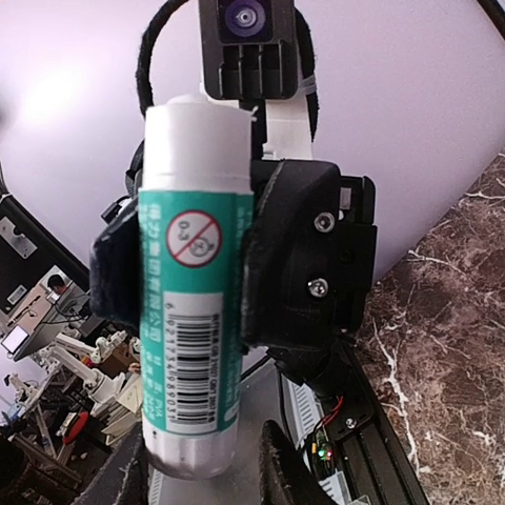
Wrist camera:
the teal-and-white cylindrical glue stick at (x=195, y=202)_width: 19 mm
